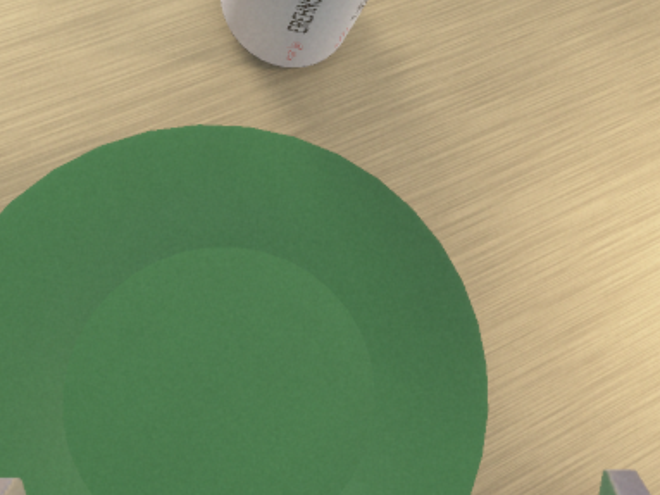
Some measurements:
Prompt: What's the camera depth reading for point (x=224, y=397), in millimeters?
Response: 309 mm

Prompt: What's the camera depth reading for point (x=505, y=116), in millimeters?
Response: 350 mm

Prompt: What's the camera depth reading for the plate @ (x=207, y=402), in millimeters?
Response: 307 mm

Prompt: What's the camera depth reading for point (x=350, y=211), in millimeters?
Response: 317 mm

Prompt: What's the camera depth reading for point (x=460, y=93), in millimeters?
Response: 347 mm

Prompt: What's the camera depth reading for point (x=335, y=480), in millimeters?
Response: 314 mm

